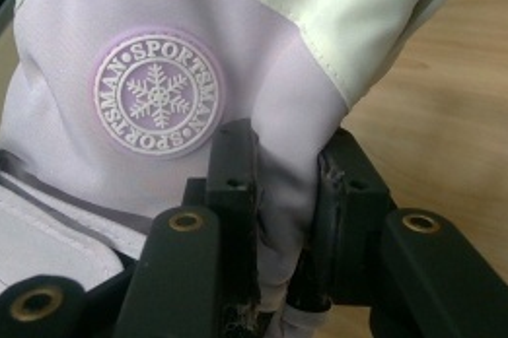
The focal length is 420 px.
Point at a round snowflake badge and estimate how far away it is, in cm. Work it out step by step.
Pixel: (158, 96)
Edge pixels: (94, 93), (218, 93)
Apparent span = 218 - 94 = 124 px
True span: about 2.6 cm
Depth = focal length * true span / apparent span = 420 * 2.6 / 124 = 8.8 cm
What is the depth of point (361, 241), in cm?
7.7
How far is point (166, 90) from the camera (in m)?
0.09
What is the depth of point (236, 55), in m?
0.09
